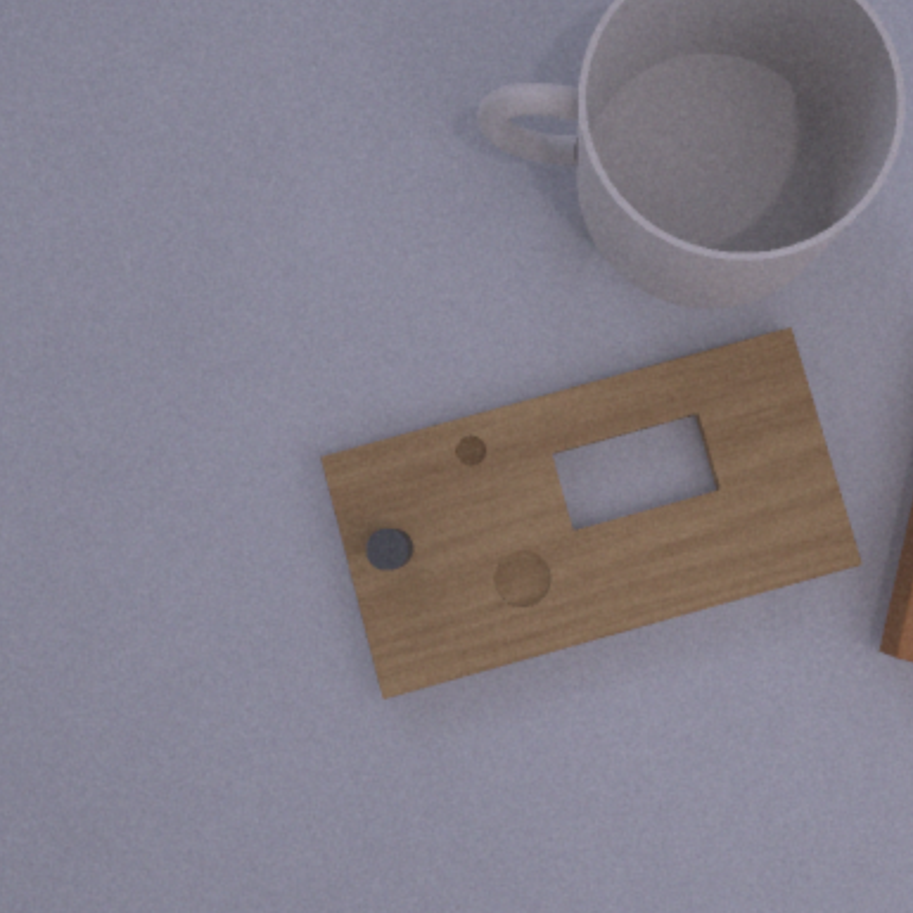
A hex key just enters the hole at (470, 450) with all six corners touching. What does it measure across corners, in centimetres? 1
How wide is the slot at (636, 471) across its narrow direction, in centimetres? 3
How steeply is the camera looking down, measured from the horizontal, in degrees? 84
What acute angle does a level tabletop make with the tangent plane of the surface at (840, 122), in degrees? 89
